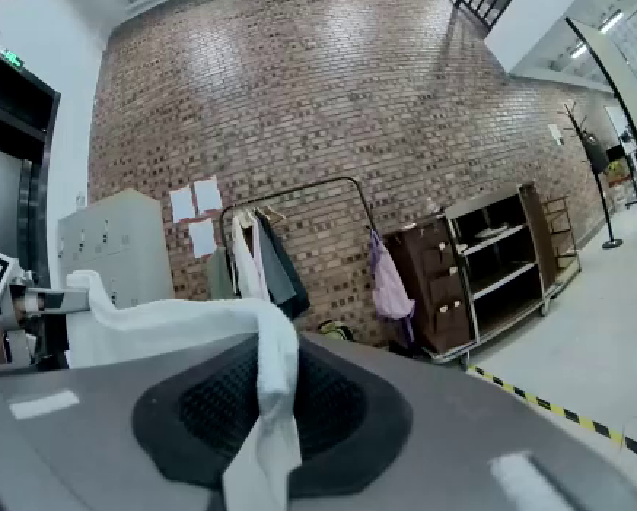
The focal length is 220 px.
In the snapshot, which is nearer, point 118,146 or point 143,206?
point 143,206

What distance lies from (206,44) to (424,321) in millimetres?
3496

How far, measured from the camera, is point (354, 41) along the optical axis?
179.4cm

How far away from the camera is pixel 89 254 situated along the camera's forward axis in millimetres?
1128

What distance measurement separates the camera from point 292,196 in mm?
1713

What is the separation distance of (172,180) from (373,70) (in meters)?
2.288

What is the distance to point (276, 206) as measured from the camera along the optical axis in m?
1.701

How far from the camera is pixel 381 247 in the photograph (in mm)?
1449

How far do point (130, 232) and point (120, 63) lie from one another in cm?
278.8

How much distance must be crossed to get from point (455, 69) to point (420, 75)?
58.3cm

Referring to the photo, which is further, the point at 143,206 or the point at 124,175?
the point at 124,175

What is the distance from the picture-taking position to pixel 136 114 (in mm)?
1573

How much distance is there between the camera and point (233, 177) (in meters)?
1.671

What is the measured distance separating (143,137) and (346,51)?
235.3cm

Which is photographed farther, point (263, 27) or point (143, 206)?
point (263, 27)

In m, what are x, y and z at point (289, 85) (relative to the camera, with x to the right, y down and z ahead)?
(-0.229, -1.620, 1.722)

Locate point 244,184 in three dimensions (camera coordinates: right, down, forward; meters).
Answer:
(-0.609, -0.583, 1.679)

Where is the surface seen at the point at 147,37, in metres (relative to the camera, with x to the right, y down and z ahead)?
(-2.266, -3.005, 1.562)

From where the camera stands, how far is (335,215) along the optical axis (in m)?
1.740

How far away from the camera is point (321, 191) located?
1733 mm

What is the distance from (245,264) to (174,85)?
2215mm
